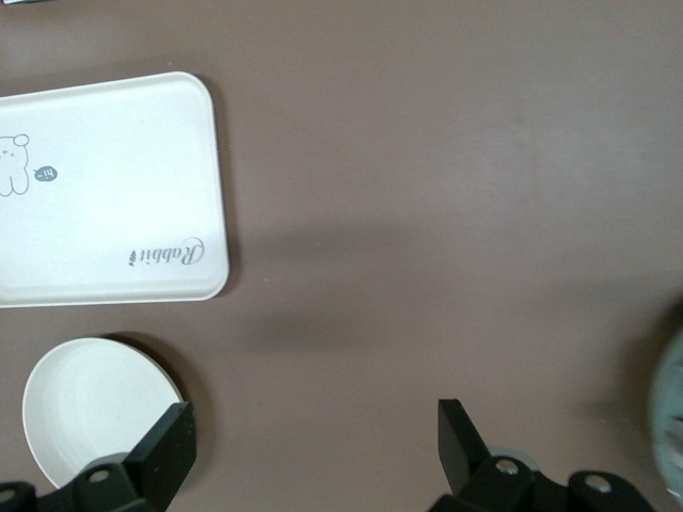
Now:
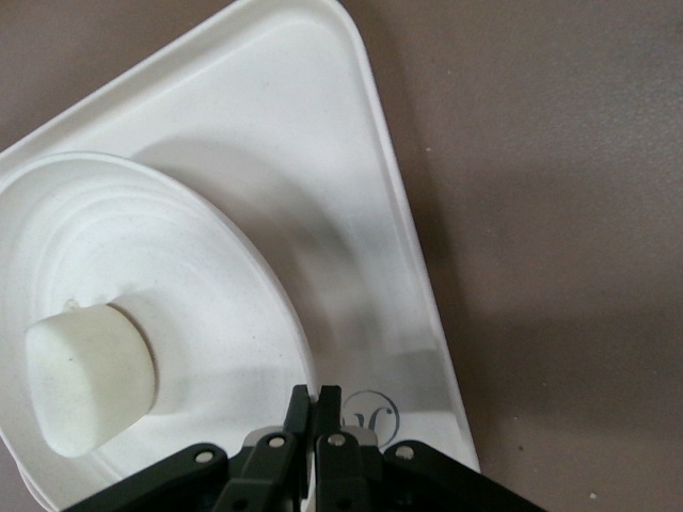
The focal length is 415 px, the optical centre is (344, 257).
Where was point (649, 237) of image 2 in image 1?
[293, 188]
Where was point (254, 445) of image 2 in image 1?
on the gripper
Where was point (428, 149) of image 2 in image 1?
[231, 144]
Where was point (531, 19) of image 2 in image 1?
[269, 109]
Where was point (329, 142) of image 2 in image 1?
[195, 132]
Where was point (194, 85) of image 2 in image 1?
[141, 93]
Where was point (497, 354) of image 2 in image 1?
[244, 225]
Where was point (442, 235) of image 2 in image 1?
[231, 177]
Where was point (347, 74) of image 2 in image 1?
[206, 109]
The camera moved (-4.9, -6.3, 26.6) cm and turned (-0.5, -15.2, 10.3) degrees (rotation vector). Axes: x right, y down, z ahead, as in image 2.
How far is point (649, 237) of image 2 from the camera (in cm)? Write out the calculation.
Same point in image 1: (293, 188)
Lens distortion: small
Corrected for the turn = (293, 188) rotated by (0.5, 15.2, -10.3) degrees = (391, 185)
Shift in x = 391 - 649 = -258 px
Pixels from centre = 391 - 344 = 47 px
Depth = (focal length * move right - pixels from centre * move ahead) / shift = (415 * (-4.9) - 47 * 26.6) / (-258) = (-2033.5 - 1250.2) / (-258) = -3283.7 / (-258) = 12.7 cm
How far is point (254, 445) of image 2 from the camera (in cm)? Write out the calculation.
Same point in image 1: it moves with the camera, so can't triangulate
Depth: about 11.9 cm
